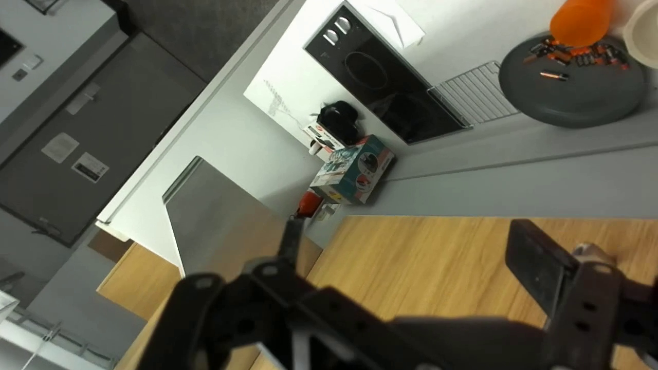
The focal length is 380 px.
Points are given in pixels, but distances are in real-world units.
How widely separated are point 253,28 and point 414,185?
7.803 ft

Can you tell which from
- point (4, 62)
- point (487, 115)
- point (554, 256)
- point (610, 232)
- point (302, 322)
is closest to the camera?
point (302, 322)

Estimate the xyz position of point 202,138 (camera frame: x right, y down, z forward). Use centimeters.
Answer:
(-60.4, -22.2, 177.8)

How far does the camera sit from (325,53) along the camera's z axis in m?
1.18

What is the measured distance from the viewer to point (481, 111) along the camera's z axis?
101.5 centimetres

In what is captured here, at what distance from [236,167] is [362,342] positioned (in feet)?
5.92

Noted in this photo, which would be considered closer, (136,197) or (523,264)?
(523,264)

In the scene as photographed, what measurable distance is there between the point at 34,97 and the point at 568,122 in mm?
4757

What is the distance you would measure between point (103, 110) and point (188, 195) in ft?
14.16

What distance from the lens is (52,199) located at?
3797 millimetres

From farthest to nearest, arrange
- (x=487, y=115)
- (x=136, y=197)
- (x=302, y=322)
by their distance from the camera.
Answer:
(x=136, y=197), (x=487, y=115), (x=302, y=322)

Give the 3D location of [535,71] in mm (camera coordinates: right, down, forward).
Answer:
(433, -242, 798)

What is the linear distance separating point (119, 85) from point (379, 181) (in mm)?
3907

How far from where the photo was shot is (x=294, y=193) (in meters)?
1.92

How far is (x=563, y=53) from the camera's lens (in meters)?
0.73

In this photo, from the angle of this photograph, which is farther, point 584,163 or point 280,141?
point 280,141

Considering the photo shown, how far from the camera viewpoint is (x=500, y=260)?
0.30 meters

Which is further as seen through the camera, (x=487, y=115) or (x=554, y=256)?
(x=487, y=115)

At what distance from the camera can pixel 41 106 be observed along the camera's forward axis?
390.4 centimetres

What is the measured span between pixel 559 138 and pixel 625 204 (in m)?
0.25

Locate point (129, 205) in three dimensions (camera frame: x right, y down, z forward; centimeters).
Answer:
(-84.5, 8.6, 158.8)

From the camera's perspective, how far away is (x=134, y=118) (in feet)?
13.75

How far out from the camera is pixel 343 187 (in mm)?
1357
